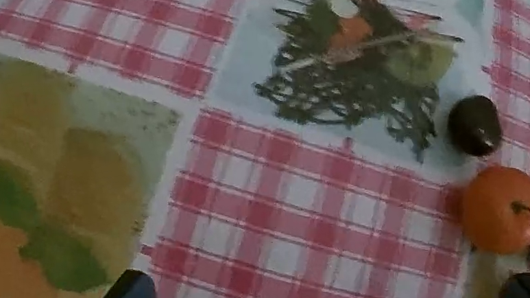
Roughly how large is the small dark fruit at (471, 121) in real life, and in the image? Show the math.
Physical span ~ 2.5 cm
Edge pixels: (466, 98), (481, 156)
Apparent span = sqrt((481 - 466)**2 + (156 - 98)**2) = 60 px
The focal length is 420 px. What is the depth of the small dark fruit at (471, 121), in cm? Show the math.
Depth = focal length * physical span / apparent span = 420 * 2.5 / 60 = 17.5 cm
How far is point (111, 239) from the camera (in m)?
0.141
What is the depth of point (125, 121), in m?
0.154
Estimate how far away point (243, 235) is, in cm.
15.3
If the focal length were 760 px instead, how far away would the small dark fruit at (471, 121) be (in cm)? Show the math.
Depth = focal length * physical span / apparent span = 760 * 2.5 / 60 = 31.7 cm
